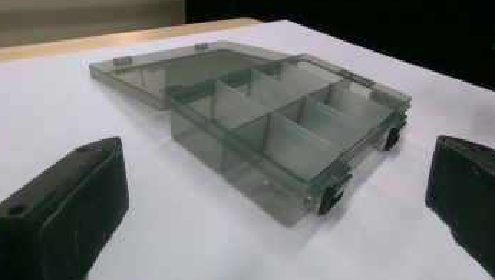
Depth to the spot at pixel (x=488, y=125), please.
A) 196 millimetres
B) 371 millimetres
B) 371 millimetres
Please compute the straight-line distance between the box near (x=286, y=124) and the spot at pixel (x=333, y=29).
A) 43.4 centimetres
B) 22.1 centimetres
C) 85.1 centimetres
C) 85.1 centimetres
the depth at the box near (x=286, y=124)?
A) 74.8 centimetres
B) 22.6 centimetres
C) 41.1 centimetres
B) 22.6 centimetres
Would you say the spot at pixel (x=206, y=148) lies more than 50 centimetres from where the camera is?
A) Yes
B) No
B) No
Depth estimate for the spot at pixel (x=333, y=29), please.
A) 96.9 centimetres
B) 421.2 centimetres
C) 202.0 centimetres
A) 96.9 centimetres
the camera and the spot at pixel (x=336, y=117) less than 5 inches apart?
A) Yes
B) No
B) No
